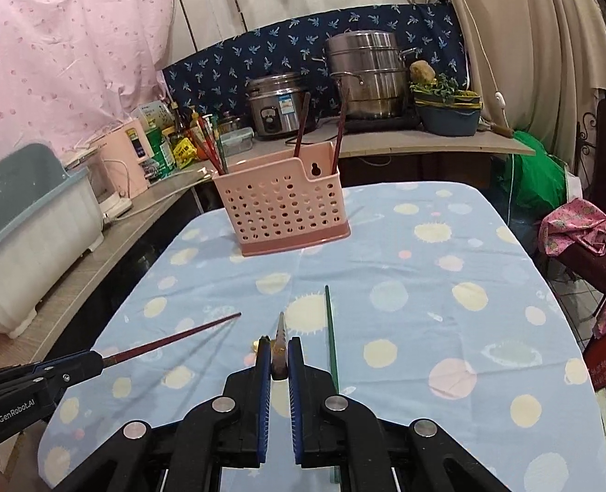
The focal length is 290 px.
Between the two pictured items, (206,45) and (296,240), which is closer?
(296,240)

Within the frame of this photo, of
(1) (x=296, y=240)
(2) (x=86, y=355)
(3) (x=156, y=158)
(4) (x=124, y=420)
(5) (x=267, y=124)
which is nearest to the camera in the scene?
(2) (x=86, y=355)

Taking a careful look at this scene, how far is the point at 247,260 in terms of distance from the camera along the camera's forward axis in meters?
0.469

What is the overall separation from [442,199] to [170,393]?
54.8 centimetres

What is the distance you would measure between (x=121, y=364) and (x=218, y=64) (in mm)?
1340

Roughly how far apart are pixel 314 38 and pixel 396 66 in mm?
467

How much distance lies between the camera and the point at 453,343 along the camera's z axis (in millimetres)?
252

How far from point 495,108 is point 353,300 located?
117.1cm

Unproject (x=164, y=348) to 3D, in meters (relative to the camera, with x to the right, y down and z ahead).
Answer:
(-0.183, 0.133, 0.332)

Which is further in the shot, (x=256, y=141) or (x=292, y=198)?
(x=256, y=141)

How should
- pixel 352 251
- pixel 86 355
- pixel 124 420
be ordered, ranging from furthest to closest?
1. pixel 352 251
2. pixel 124 420
3. pixel 86 355

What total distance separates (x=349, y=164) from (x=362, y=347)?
2.272 feet

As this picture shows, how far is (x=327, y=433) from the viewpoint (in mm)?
61

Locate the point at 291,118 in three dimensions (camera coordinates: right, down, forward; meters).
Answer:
(-0.036, -0.485, 1.015)

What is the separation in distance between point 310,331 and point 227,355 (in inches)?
3.97

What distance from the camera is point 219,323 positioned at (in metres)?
0.353

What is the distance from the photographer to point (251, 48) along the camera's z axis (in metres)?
1.082

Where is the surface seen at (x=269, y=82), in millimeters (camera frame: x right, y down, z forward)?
(-113, -618, 949)

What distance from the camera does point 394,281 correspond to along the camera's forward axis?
1.133 feet

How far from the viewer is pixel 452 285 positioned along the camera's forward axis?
317mm

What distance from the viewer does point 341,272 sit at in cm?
38.3

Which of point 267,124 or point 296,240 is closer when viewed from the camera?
point 296,240

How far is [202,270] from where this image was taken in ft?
1.534
